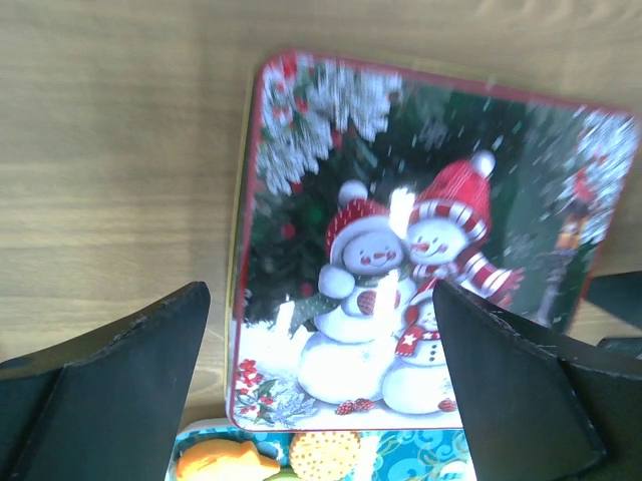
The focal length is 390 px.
Q1. Report fingertip-to-orange cookie at 324,455 range. In mm, please. Answer in a sentence.
A1. The orange cookie at 324,455 is located 164 mm from the end effector's fingertips.

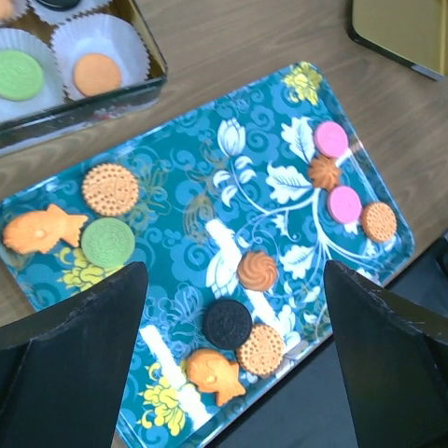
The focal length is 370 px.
Q2. Report fingertip-to-orange cookie at 109,187 range. In mm, please. Answer in a sentence.
A2. The orange cookie at 109,187 is located 212 mm from the end effector's fingertips.

